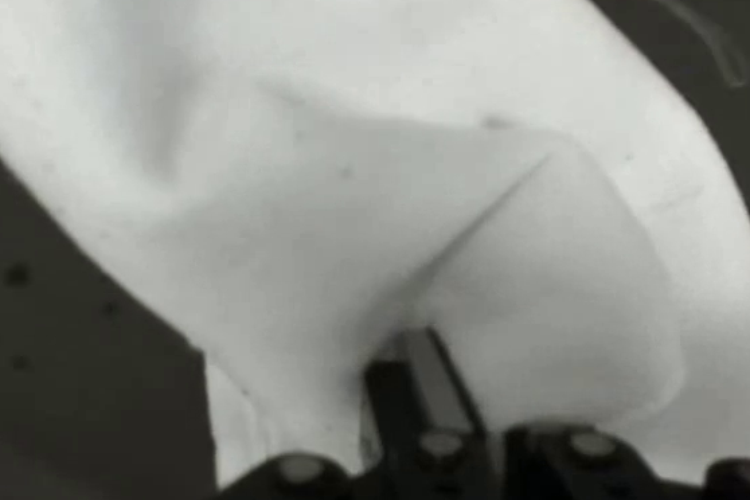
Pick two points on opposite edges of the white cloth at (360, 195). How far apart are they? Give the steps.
Actual size ≈ 8.1 cm
Edge pixels: (179, 329), (602, 18)
Size in the image = √((602 - 179)² + (329 - 18)²) = 525 px
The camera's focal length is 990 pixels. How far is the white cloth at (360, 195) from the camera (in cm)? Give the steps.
Distance = focal length × actual size / size in the image = 990 × 8.1 / 525 = 15.3 cm
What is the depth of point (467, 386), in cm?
15.4
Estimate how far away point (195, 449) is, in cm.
20.7
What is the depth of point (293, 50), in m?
0.15
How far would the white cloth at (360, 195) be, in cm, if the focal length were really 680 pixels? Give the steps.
Distance = focal length × actual size / size in the image = 680 × 8.1 / 525 = 10.5 cm
